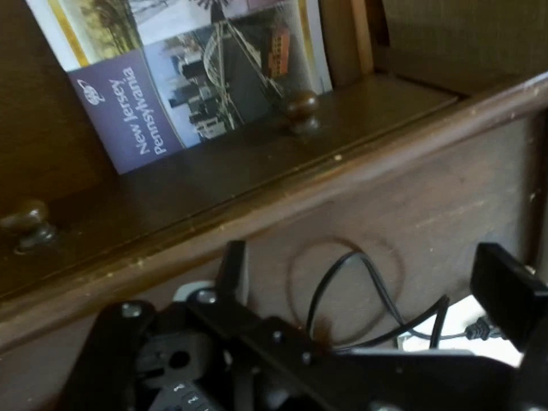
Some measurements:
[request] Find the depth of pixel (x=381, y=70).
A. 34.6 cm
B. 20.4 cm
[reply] A.
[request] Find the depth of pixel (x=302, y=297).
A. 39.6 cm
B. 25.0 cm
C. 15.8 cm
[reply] B.
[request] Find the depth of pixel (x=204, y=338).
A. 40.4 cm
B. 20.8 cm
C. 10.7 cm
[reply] C.
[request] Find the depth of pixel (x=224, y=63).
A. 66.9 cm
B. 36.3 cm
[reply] B.
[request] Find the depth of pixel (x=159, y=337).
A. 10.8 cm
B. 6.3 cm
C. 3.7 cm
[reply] A.
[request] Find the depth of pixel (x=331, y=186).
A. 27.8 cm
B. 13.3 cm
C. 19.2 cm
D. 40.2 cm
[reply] C.
